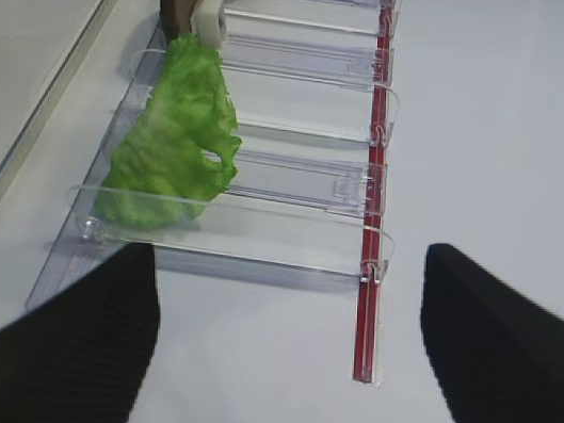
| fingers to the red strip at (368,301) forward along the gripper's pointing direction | 14 centimetres. |
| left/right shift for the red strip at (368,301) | 4 centimetres to the right. |
